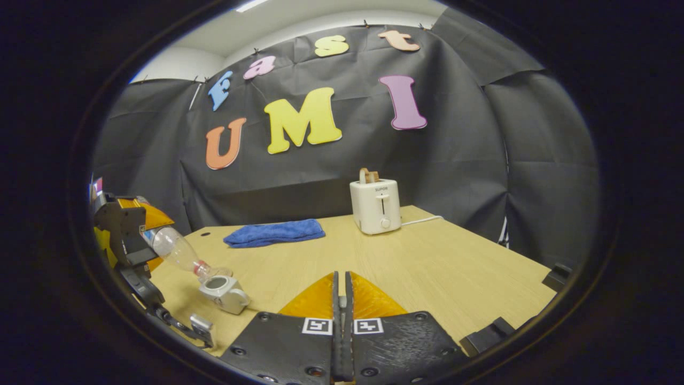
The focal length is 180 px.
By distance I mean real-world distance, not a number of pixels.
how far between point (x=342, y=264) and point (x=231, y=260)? approx 13 inches
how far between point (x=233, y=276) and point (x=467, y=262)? approx 20 inches
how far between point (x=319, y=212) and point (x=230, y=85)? approx 48 inches
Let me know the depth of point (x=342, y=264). It's 14 inches away.
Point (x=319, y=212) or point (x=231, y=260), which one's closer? Point (x=231, y=260), by the look of it.
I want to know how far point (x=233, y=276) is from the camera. About 12 inches from the camera.
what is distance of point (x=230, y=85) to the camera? About 30 inches from the camera.
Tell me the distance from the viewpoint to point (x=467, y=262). I'd say 10 inches.
